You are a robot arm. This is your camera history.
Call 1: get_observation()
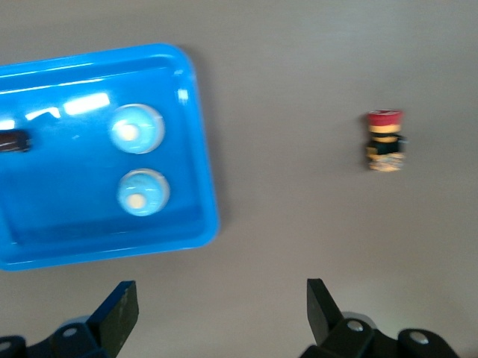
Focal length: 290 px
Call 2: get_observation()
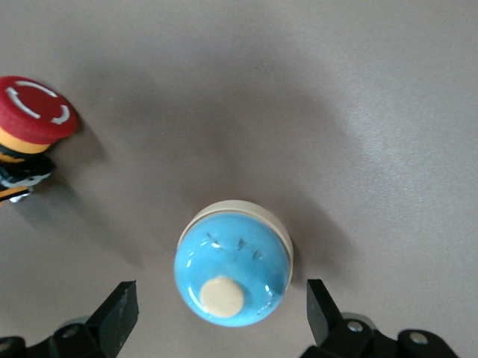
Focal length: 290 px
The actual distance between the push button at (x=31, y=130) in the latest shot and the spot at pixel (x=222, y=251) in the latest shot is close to 106 mm.
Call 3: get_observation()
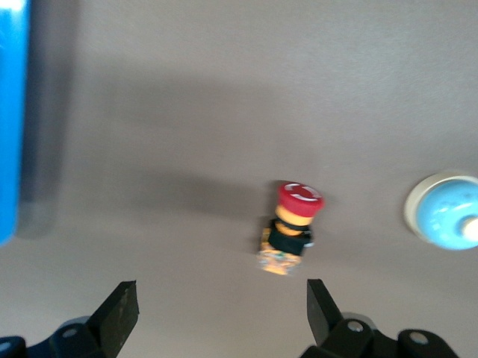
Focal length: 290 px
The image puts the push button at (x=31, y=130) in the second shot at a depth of 135 mm.
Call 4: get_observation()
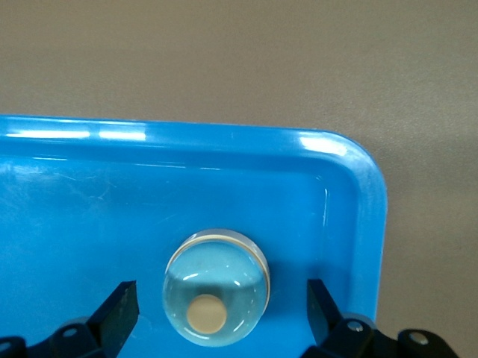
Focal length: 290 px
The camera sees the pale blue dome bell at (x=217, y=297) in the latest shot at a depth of 144 mm.
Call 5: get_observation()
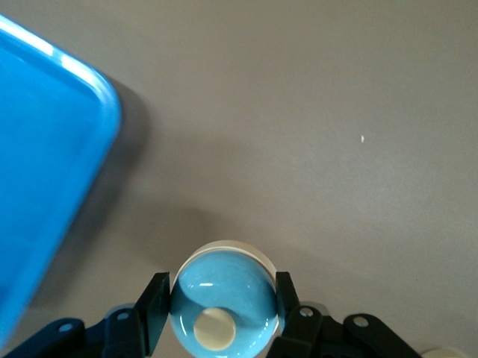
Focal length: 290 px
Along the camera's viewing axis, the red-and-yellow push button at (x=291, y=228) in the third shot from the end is 237 mm out.
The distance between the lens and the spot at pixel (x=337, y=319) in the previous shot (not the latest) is 113 mm.
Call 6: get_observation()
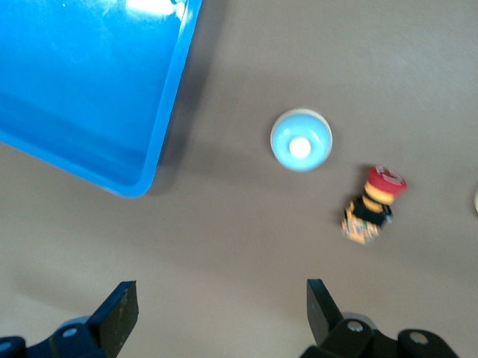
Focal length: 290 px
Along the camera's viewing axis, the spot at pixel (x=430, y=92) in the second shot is 130 mm out.
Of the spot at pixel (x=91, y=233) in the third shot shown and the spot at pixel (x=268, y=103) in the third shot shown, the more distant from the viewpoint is the spot at pixel (x=91, y=233) in the third shot shown.
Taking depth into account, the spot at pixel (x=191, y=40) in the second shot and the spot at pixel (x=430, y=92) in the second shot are 115 mm apart.
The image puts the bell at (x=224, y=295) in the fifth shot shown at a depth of 137 mm.
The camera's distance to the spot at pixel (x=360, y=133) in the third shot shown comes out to 237 mm.
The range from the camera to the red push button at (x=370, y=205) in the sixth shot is 295 mm.
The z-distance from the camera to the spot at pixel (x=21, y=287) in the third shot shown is 320 mm.
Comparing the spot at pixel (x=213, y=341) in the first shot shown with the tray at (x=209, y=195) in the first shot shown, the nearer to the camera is the tray at (x=209, y=195) in the first shot shown.
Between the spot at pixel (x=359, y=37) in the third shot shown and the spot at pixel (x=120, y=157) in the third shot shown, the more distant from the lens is the spot at pixel (x=120, y=157) in the third shot shown.
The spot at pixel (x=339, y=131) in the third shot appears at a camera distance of 238 mm.
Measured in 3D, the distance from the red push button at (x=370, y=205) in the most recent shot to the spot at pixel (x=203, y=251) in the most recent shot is 221 mm.
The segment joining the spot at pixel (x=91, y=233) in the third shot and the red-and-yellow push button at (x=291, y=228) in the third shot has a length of 199 mm.
